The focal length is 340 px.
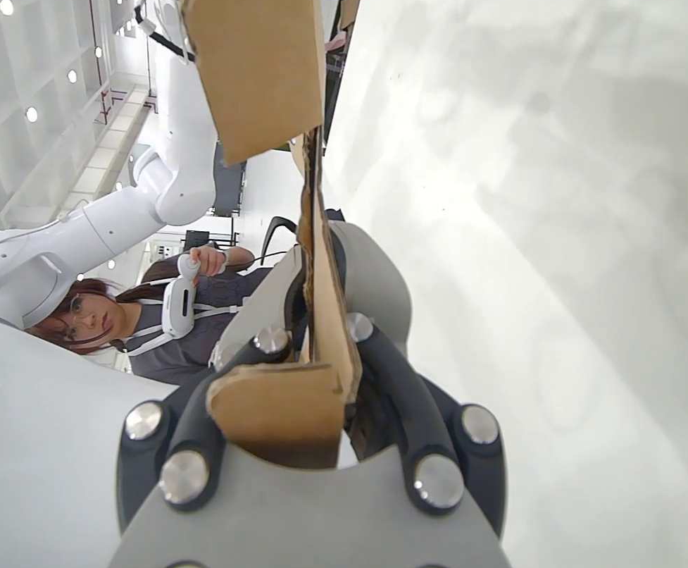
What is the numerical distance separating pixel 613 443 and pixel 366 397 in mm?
194

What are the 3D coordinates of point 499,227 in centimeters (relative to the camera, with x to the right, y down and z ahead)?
(12.5, -4.7, 27.1)

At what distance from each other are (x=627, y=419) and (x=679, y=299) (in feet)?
0.239

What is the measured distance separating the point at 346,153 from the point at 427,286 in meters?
0.330

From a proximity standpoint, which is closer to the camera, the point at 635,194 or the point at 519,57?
the point at 635,194

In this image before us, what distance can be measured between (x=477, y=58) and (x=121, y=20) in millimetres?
7780

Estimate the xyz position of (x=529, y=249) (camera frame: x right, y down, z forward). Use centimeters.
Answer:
(13.5, -2.6, 24.6)

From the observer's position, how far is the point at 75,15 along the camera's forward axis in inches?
184.68

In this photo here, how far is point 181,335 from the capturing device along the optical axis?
0.880m

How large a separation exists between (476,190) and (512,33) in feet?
0.416

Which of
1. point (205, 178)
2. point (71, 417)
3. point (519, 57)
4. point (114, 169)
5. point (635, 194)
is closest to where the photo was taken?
point (635, 194)

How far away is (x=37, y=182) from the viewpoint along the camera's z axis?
4749mm

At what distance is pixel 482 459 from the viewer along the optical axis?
0.233 feet

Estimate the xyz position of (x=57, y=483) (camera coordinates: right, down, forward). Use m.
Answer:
(-0.272, 0.192, 0.306)

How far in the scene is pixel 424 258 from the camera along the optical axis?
37.5 centimetres

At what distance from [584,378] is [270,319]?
0.697 feet

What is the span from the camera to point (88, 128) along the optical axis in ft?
17.695

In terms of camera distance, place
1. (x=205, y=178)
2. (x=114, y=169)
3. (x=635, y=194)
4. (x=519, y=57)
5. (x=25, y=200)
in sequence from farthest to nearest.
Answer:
(x=114, y=169)
(x=25, y=200)
(x=205, y=178)
(x=519, y=57)
(x=635, y=194)

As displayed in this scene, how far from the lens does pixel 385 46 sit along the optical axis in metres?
0.427

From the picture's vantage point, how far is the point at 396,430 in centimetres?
7.5

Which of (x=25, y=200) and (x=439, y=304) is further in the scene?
(x=25, y=200)

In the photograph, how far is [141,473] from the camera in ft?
0.214

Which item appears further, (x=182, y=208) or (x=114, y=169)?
(x=114, y=169)
